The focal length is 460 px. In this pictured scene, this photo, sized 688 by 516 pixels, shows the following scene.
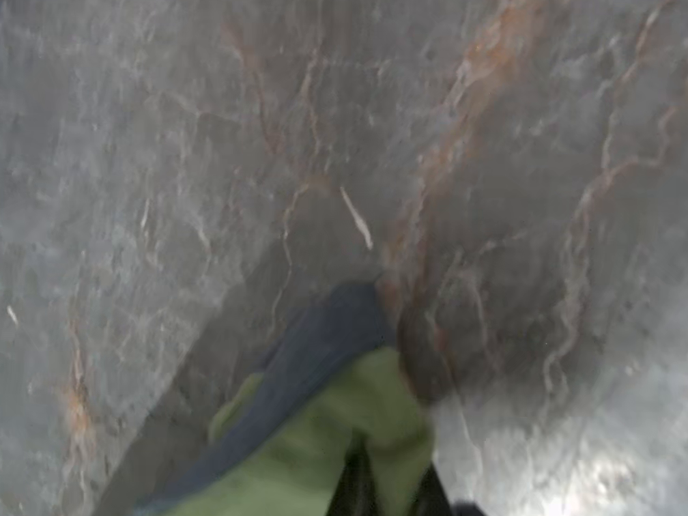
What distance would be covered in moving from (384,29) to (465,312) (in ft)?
0.200

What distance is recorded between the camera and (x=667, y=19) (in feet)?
0.241

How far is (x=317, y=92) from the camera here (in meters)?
0.104

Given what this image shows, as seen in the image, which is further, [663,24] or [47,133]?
[47,133]

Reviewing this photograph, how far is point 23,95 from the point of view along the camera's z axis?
5.54 inches

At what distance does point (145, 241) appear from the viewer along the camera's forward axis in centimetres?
13.5

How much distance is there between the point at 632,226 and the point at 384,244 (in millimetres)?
52

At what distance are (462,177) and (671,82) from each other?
42mm

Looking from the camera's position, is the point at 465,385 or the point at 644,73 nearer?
the point at 644,73

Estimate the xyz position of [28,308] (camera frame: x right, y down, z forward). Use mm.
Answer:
(-100, 14, 162)

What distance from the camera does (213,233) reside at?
0.125m

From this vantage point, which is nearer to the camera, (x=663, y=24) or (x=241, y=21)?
(x=663, y=24)

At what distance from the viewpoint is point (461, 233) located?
9.9 centimetres

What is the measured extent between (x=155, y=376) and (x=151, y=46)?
0.088 metres

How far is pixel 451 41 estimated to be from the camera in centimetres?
9.0

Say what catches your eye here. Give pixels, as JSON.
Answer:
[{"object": "green cloth", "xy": [258, 514]}]

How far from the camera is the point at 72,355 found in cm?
15.9

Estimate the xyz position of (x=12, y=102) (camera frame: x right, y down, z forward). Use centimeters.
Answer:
(-9.7, -4.4, 14.3)
